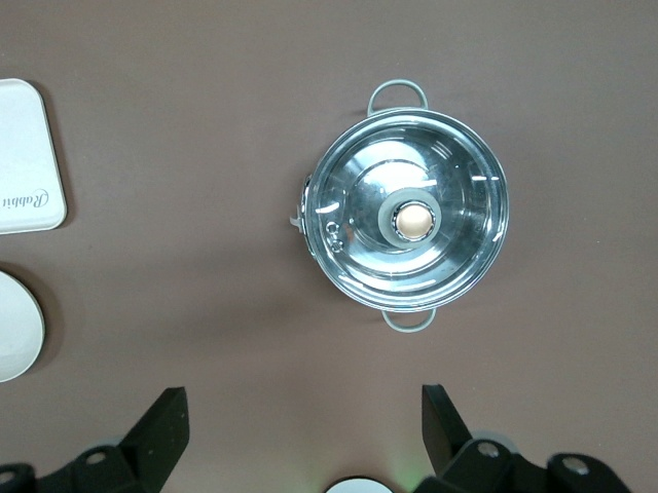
The surface at column 539, row 114 — depth? Tell me briefly.
Answer: 57.0 centimeters, roughly.
Work out how far the surface at column 265, row 408 is from the camera's viewpoint. Tell me briefly.
Answer: I'd estimate 67.2 centimeters.
Is the surface at column 188, row 101 in excess of 80 centimeters from the lens? Answer yes or no.
Answer: no
Straight-line distance, the surface at column 539, row 114 to the surface at column 265, row 408? Tell me briefly.
Answer: Just about 62.9 centimeters.
Which has the lower depth value, the surface at column 220, row 139 or the surface at column 194, row 447? Tell me briefly.
Answer: It's the surface at column 220, row 139.
